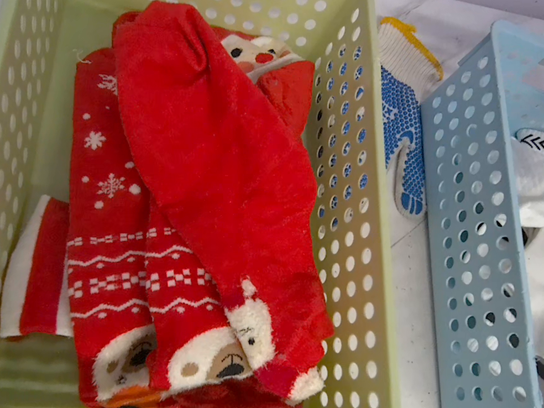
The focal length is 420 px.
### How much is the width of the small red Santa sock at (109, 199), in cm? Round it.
4

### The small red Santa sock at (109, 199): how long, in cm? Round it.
20

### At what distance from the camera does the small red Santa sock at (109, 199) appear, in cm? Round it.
23

